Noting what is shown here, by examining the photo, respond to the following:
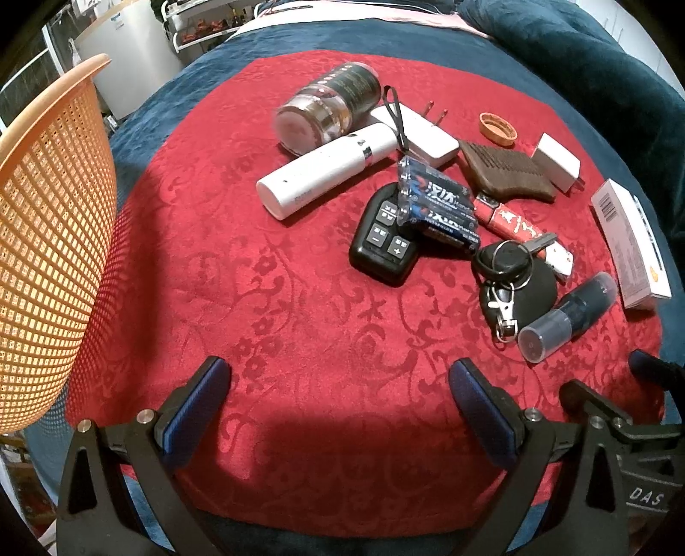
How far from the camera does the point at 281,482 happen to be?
80 mm

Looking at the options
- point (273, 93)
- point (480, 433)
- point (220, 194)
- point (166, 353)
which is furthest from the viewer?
point (273, 93)

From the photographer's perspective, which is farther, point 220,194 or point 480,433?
point 220,194

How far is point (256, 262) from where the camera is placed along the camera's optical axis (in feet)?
0.40

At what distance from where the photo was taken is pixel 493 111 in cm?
20.5

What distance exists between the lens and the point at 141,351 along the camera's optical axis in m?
0.10

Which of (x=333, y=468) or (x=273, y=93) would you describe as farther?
(x=273, y=93)

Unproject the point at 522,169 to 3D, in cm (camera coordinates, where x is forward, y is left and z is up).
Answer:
(15.9, -14.4, 9.3)

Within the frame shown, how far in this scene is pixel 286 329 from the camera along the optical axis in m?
0.11

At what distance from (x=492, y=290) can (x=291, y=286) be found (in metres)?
0.10

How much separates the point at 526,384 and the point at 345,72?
0.719 ft

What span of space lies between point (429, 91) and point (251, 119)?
181 mm

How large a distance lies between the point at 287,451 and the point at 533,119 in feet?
1.30

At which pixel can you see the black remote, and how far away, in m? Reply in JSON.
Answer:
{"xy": [382, 241], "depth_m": 0.113}

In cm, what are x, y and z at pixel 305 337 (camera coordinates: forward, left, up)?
(10.8, 1.5, -2.2)

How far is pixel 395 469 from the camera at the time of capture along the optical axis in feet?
0.28

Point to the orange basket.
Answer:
(46, 223)

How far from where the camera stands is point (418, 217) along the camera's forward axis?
0.353 ft

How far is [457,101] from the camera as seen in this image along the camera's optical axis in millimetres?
205
